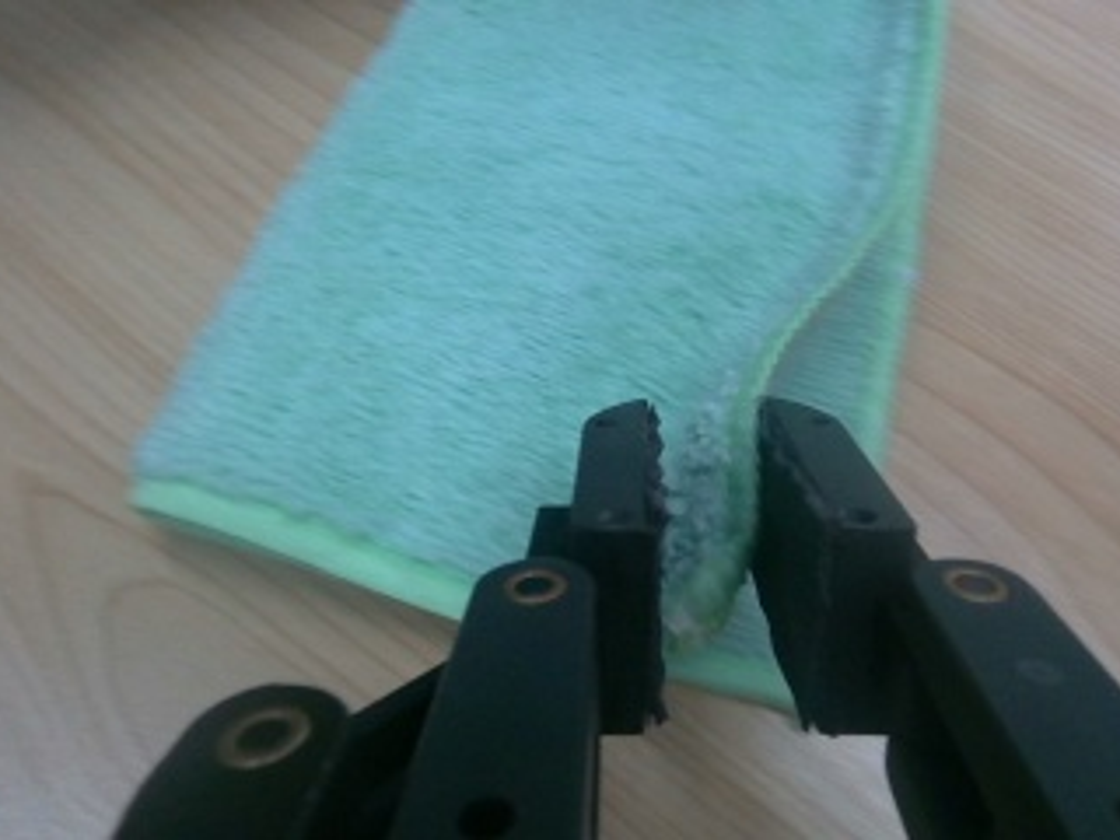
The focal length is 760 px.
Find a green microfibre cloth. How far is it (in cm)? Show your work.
Location: (593, 222)
Opposite edges: (284, 196), (894, 364)
Apparent size = √((894 − 284)² + (364 − 196)²) = 633 px
True size ≈ 13.3 cm
Distance = focal length × true size ÷ apparent size = 760 × 13.3 ÷ 633 = 16.0 cm
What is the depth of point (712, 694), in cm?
11.6
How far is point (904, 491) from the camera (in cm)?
13.7
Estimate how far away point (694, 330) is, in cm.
14.0
